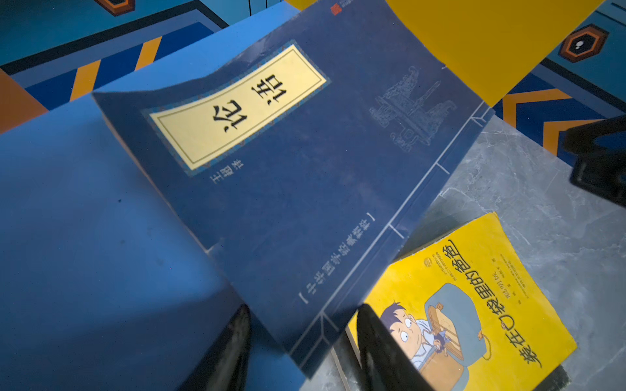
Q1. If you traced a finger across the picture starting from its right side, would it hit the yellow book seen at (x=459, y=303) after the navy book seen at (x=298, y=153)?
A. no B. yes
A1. A

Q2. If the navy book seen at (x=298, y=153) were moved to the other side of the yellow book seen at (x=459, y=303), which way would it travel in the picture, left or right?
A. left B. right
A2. B

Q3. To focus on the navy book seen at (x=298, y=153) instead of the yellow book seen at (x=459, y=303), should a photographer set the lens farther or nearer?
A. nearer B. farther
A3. A

